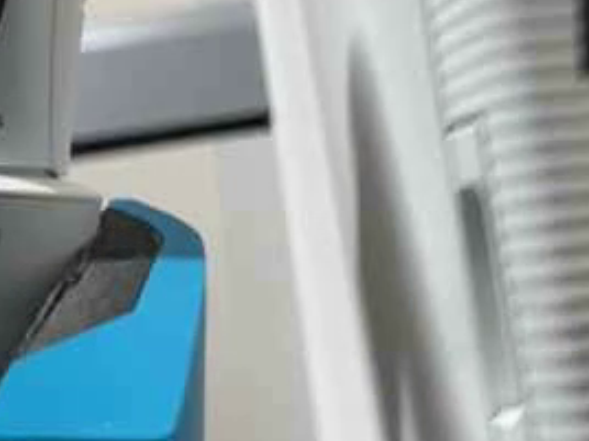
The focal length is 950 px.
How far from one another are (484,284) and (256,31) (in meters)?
0.13

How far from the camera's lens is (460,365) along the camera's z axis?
31.8 centimetres

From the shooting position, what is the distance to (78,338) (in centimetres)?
9.1

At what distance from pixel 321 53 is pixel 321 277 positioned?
13.0 centimetres

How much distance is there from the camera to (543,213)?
272 mm

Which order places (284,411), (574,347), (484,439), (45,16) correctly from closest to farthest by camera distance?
1. (45,16)
2. (574,347)
3. (484,439)
4. (284,411)

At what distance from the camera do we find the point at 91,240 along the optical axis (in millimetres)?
118

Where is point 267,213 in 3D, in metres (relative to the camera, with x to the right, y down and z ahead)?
(-0.015, -0.004, 0.511)

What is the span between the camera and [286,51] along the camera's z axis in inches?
13.40

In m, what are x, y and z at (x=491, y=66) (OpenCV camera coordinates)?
(0.058, -0.045, 0.278)

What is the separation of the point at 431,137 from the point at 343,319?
67mm

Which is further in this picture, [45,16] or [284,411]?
[284,411]

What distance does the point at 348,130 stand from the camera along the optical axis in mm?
386

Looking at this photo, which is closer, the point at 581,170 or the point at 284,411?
the point at 581,170

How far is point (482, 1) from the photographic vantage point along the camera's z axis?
0.28 metres

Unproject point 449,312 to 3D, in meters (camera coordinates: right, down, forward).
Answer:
(0.051, 0.030, 0.322)

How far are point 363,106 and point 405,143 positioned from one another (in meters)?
0.04

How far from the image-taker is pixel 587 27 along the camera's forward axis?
0.28 metres

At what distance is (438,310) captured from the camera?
0.33m

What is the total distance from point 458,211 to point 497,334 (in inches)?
1.57

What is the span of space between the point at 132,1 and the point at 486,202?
0.89 metres

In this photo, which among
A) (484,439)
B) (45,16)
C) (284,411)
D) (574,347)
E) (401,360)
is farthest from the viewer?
(284,411)

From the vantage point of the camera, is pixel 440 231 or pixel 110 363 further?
pixel 440 231
